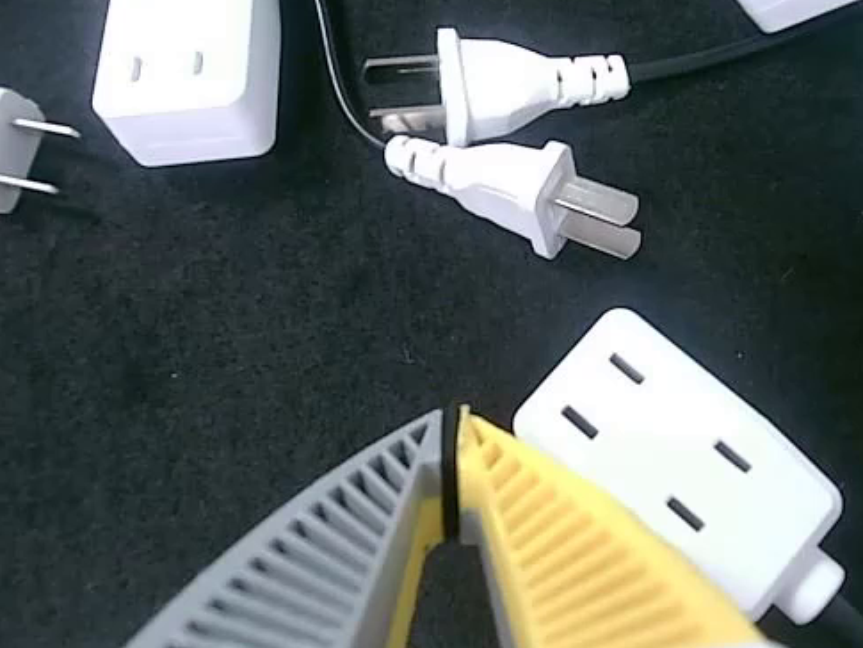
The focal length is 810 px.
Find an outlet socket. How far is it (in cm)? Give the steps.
Location: (682, 479)
Edges: (561, 361), (837, 586)
Size in the image = √((837 - 561)² + (586 - 361)²) = 356 px
Actual size ≈ 5.6 cm
Distance = focal length · actual size / size in the image = 810 · 5.6 / 356 = 12.7 cm
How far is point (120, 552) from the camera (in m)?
0.152
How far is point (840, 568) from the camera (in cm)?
13.2
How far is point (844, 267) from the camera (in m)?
0.158
